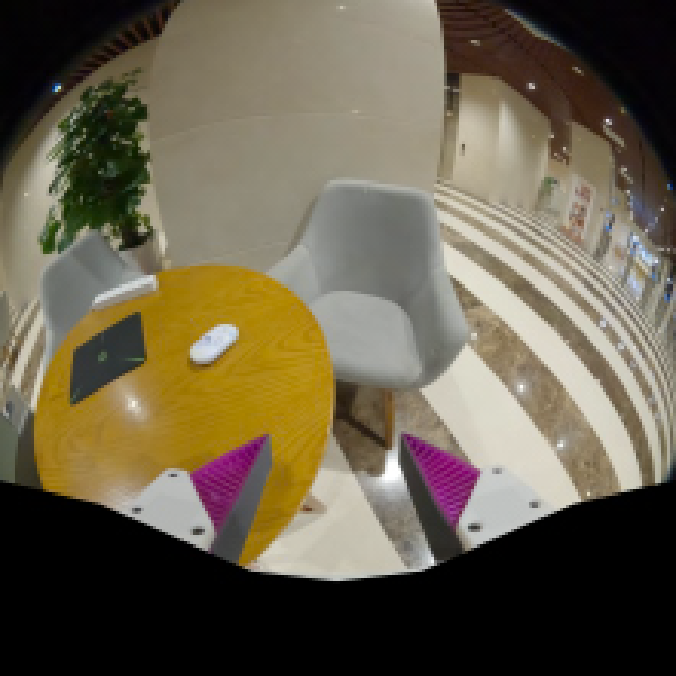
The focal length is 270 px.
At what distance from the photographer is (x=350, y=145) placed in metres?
0.978

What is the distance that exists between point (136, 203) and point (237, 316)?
122.7 cm

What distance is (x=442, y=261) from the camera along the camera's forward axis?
1003mm

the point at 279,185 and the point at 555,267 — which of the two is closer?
the point at 279,185

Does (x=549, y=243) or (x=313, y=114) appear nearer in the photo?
(x=313, y=114)

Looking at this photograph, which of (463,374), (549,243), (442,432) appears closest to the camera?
(442,432)

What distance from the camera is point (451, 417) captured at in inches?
48.87

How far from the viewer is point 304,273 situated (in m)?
1.013

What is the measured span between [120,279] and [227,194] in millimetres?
679

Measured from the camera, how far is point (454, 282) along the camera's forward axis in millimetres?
2184

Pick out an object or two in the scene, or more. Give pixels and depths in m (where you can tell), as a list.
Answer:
- round wooden bench [255,411]: 0.373 m
- dark mousepad [108,359]
- white mouse [215,344]: 0.437 m
- round wooden table [163,390]: 0.386 m

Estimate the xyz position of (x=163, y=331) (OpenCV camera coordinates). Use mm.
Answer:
(-372, -13, 484)

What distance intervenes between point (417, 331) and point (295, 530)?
93.1cm

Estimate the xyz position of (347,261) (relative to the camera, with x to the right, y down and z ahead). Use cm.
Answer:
(3.9, -32.9, 112.1)

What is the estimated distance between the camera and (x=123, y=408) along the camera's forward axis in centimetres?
34.7

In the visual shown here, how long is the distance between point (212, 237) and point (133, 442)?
37.80 inches

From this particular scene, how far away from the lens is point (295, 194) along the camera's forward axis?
1.055 metres

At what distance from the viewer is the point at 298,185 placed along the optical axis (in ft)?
3.385
